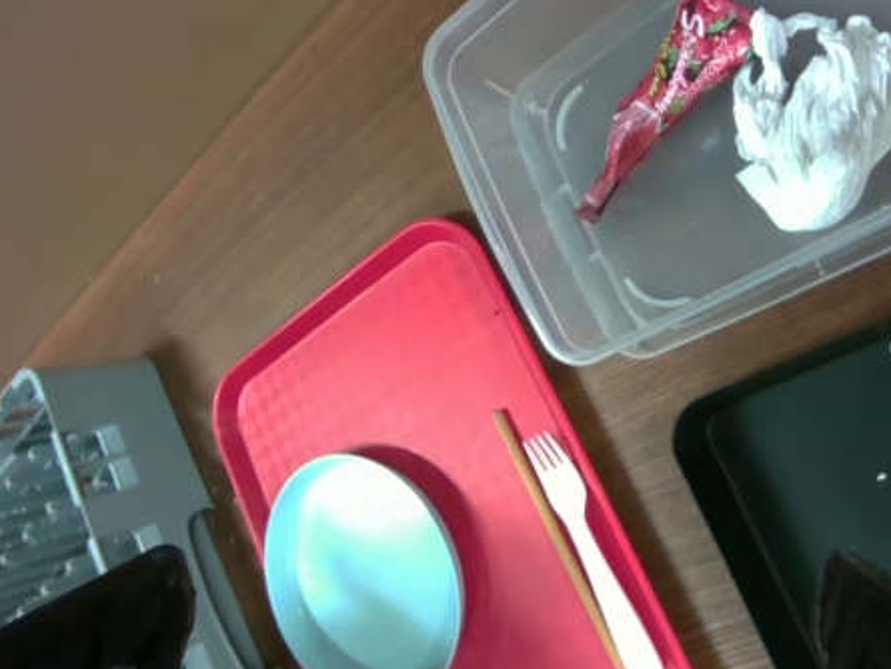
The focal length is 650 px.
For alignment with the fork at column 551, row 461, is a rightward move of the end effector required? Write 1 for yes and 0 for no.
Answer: 1
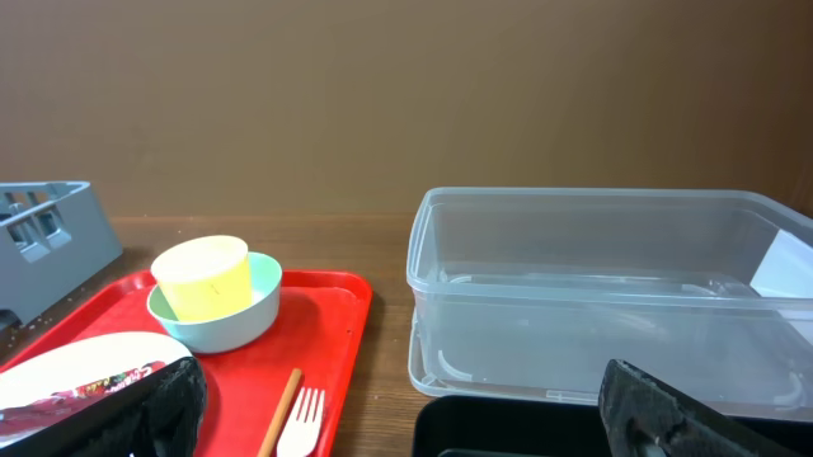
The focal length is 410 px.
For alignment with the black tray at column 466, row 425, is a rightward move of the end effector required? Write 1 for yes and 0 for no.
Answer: 1
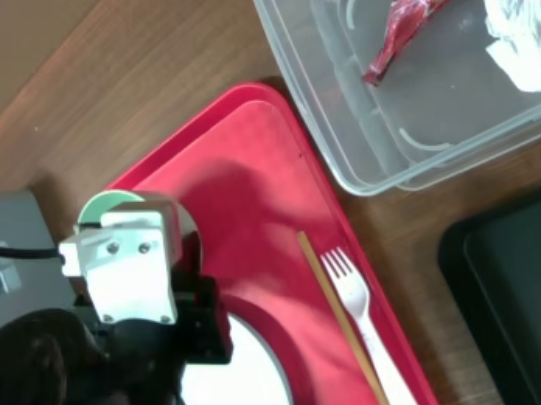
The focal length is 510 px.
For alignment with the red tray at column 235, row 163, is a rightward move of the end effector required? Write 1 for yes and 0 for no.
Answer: 0
